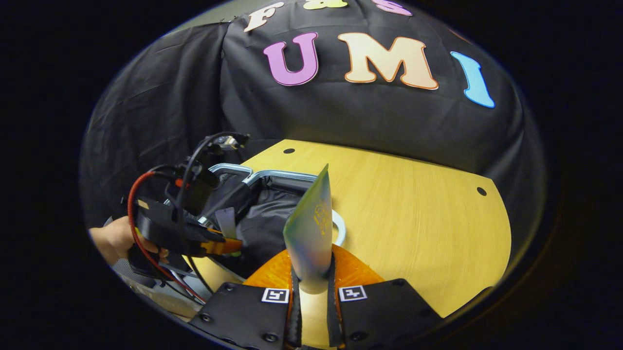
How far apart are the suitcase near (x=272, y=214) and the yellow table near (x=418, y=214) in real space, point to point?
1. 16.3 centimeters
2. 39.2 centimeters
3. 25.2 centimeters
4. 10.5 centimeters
2
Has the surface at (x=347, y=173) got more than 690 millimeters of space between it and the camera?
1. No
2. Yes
1
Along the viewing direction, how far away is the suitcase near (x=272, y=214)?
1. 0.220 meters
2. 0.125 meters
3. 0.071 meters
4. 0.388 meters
4
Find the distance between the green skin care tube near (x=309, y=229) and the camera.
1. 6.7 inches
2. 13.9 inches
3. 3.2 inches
3
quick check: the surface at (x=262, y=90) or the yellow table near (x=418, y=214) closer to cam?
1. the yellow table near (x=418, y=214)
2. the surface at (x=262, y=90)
1
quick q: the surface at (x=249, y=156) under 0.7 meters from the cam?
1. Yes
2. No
2
